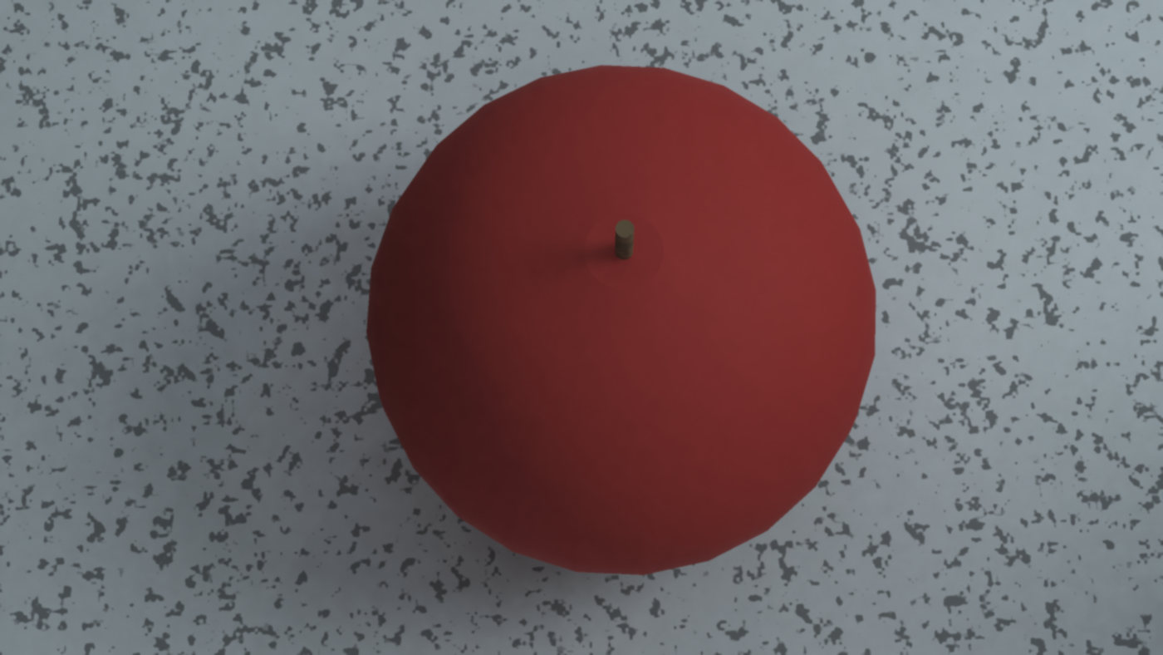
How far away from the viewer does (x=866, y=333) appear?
1.208ft

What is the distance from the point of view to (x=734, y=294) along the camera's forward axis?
35.0cm

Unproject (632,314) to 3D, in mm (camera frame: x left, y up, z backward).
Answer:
(-7, 2, -347)

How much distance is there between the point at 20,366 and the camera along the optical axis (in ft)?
1.372

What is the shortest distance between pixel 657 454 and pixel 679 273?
0.025 m

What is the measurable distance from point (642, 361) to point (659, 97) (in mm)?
41

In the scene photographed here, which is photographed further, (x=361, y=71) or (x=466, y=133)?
(x=361, y=71)

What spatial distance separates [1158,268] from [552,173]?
0.121 meters

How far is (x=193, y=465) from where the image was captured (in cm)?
41.4

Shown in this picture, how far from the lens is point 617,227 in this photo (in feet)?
1.113

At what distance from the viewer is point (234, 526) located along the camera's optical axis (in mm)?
411

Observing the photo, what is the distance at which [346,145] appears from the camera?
16.86 inches

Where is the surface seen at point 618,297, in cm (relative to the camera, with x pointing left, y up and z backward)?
(-0.5, 0.4, -34.8)

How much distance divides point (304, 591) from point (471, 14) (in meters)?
0.103

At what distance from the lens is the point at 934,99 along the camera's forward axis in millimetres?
430

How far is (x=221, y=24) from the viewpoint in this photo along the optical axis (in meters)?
0.434

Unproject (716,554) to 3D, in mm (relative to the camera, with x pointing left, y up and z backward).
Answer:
(-20, -34, -375)

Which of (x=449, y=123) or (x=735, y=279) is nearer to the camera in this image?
(x=735, y=279)

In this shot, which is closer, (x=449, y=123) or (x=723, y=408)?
(x=723, y=408)

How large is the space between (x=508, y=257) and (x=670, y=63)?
9.2 centimetres

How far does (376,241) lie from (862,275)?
0.093 meters
